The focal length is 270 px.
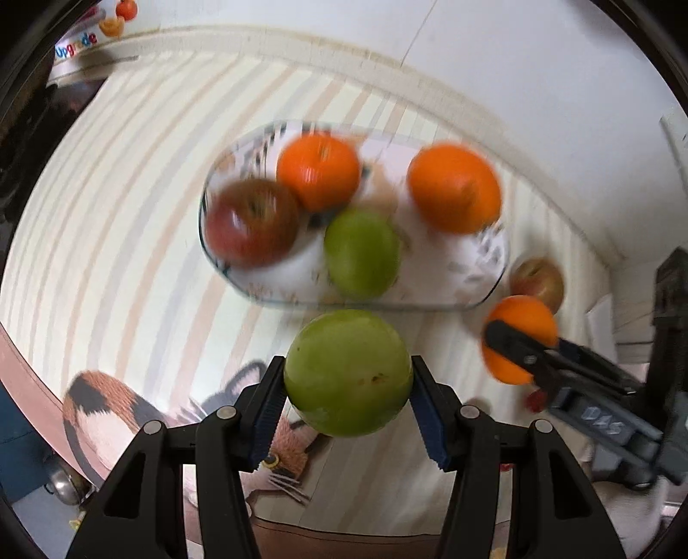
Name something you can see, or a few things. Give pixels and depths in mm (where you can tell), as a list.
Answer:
- cherry tomato (535, 400): 229 mm
- red apple (252, 222): 138 mm
- patterned plate (473, 280): 224 mm
- large orange (454, 187): 169 mm
- striped mat (108, 215)
- green apple (347, 372): 82 mm

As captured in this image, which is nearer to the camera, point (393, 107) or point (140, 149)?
point (140, 149)

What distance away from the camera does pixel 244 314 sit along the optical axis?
19.2cm

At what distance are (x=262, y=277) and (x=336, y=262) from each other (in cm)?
5.7

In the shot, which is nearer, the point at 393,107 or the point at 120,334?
the point at 120,334

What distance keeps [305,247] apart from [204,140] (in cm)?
15.7

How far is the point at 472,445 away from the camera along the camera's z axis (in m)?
0.057

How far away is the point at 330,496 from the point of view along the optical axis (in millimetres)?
184

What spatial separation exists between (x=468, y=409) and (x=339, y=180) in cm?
15.6

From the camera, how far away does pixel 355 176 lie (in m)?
0.177

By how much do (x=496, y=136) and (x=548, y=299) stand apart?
0.210 meters

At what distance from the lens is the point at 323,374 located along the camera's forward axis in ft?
0.272

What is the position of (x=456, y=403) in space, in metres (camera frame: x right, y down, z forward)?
(0.038, 0.038, 0.080)

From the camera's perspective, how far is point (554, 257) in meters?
0.285

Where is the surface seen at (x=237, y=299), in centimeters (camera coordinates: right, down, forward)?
(-8.4, 0.6, 19.3)

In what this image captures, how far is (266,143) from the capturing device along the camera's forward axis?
0.192 meters

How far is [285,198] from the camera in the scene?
0.149m

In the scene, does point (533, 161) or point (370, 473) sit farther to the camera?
point (533, 161)
